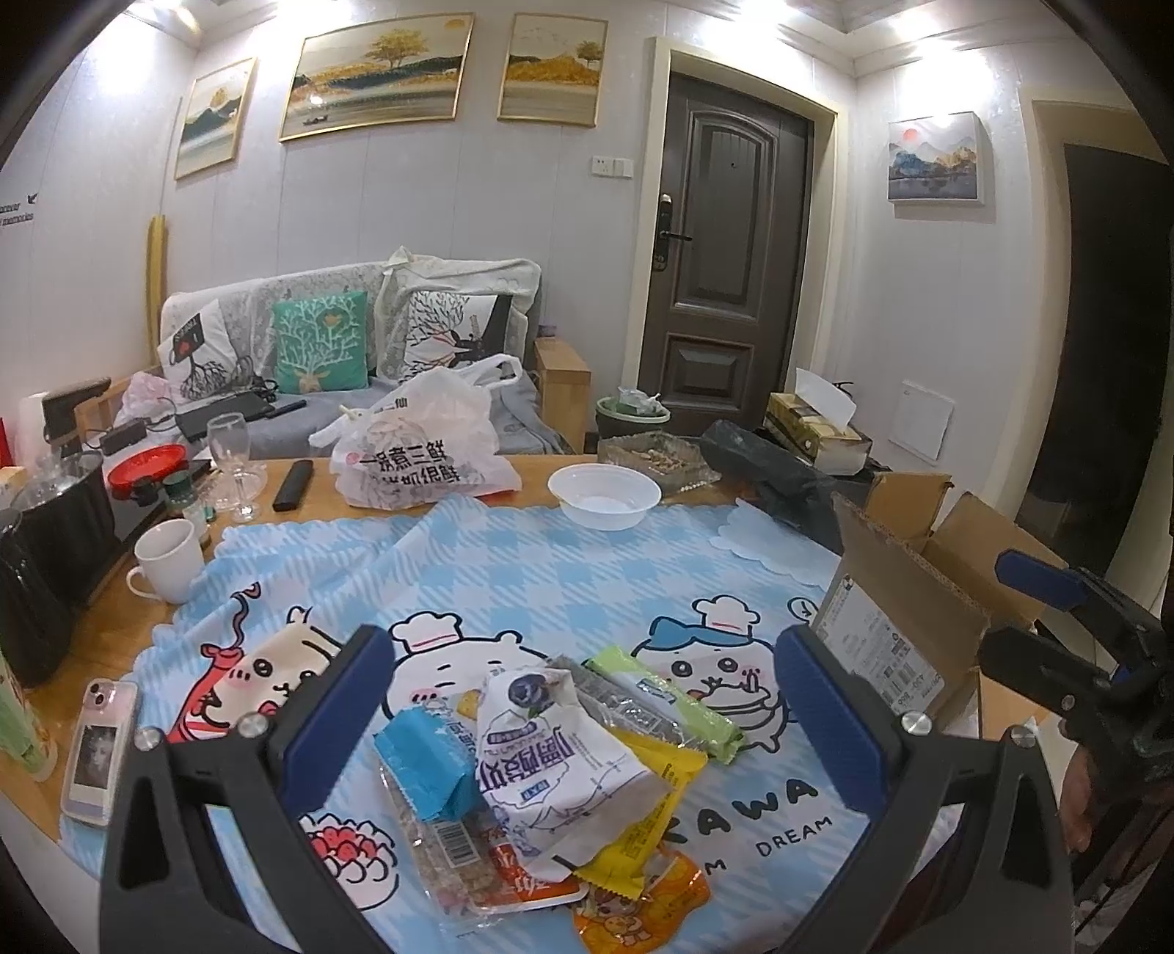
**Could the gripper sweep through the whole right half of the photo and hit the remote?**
no

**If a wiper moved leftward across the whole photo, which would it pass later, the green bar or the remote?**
the remote

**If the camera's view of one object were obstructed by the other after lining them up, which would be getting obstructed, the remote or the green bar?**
the remote

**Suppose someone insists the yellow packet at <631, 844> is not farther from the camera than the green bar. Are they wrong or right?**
right

